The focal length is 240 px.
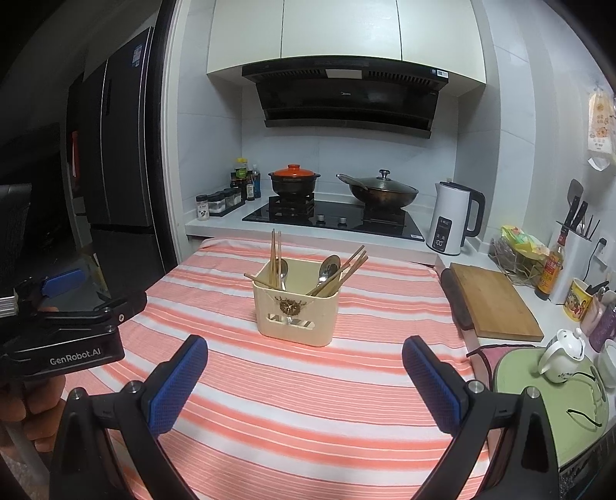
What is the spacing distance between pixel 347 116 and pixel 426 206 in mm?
663

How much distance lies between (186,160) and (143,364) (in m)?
0.84

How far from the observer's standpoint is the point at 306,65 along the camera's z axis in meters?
0.71

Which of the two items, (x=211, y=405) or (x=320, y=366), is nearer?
(x=211, y=405)

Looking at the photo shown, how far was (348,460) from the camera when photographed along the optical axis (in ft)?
0.81

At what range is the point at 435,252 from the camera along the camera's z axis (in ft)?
2.42

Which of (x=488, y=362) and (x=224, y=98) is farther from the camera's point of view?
(x=224, y=98)

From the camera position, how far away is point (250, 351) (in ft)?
1.44

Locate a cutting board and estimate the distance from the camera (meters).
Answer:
(492, 299), 0.451 meters

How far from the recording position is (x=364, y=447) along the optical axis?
0.27 m

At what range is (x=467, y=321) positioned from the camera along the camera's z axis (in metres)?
0.43

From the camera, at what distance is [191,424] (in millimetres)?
284

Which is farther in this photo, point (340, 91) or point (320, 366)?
point (340, 91)

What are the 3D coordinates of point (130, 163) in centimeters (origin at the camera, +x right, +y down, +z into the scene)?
(-81.9, -48.3, 81.7)

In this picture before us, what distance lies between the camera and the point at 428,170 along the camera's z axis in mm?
1104

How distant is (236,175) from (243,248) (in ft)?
1.99

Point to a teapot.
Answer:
(561, 355)

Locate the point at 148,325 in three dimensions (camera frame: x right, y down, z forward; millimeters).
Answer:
(-380, 145, 474)

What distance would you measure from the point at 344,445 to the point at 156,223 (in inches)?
41.61
